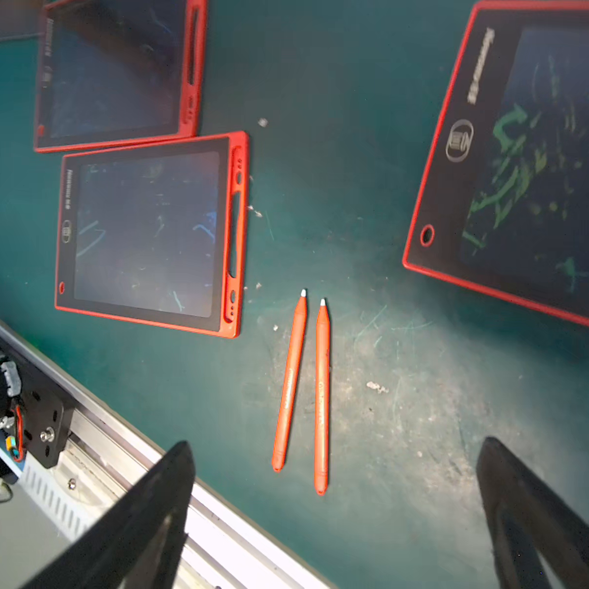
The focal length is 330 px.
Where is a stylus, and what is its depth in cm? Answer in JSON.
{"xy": [296, 338], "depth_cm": 22.7}
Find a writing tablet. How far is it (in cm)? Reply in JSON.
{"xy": [152, 203], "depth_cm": 28.3}
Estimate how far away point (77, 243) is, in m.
0.322
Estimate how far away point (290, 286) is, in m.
0.233
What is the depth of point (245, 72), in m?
0.252
